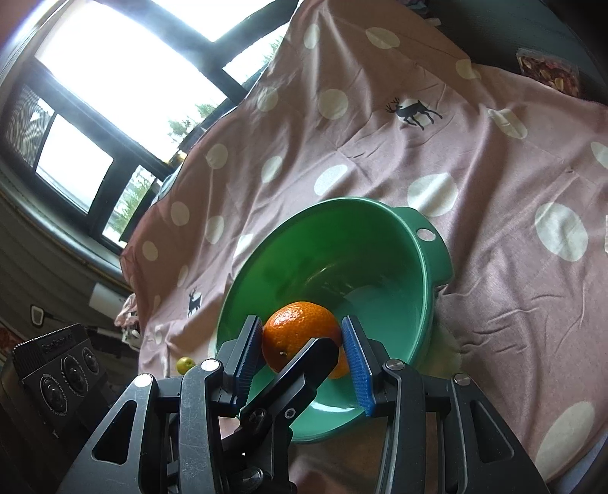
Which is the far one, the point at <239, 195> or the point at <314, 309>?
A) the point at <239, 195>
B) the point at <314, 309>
A)
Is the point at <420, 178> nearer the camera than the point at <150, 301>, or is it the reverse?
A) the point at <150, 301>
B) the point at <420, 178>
B)
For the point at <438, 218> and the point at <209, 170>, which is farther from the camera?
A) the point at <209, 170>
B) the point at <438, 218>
A)
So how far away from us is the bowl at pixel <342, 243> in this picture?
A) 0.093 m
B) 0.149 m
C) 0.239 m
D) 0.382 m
C)
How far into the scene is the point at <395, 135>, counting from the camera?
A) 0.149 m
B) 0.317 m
B)
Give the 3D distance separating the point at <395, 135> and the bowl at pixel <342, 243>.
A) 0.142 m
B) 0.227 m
B)
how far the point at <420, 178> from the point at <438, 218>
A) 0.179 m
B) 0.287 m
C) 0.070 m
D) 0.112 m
C)
